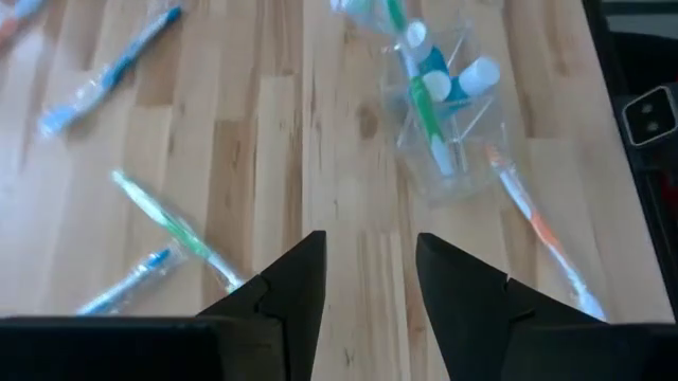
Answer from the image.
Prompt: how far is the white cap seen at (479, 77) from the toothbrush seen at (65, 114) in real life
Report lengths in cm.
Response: 38.0cm

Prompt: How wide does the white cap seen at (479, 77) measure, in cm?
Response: 3.1cm

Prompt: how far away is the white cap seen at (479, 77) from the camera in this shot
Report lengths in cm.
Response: 24.5cm

